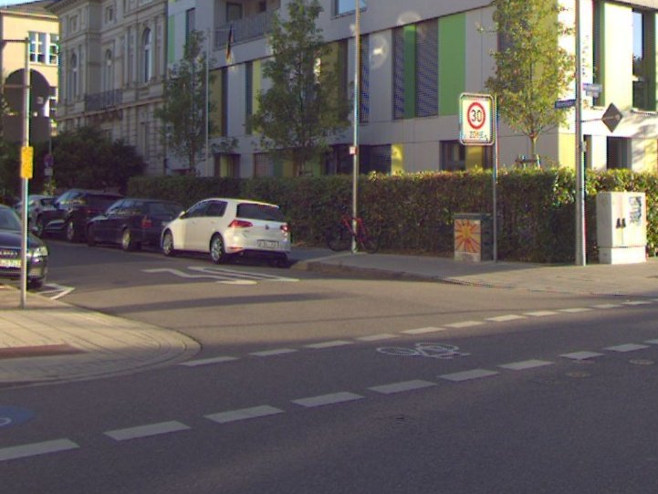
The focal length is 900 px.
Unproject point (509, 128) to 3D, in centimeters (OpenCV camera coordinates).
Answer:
(516, -325, 2537)

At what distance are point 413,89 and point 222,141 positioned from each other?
930 centimetres

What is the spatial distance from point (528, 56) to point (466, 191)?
3.34m

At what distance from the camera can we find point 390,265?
59.1 feet

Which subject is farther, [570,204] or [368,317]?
[570,204]

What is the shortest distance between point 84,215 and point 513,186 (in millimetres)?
14104

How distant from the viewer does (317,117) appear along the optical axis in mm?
28084

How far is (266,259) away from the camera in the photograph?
764 inches

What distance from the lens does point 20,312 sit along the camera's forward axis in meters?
10.8

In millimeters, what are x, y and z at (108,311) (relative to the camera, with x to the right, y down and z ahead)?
(-2755, 765, 11401)

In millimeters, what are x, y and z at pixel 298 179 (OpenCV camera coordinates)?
(-835, -1841, 25142)

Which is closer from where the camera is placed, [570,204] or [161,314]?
[161,314]

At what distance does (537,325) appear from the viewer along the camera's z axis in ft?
31.0

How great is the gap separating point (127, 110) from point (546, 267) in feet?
116

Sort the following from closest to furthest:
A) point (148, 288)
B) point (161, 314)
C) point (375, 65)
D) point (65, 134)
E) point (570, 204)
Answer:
point (161, 314) → point (148, 288) → point (570, 204) → point (375, 65) → point (65, 134)

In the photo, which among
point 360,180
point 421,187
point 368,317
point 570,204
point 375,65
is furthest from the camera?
point 375,65

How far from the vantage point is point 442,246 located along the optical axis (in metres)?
20.5

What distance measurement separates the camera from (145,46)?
155 feet

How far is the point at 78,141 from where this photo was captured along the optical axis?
43.3 meters

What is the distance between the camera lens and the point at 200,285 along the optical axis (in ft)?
44.7

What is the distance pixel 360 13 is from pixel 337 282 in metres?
18.8

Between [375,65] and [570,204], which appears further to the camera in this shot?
[375,65]

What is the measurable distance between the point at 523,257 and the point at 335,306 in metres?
7.38
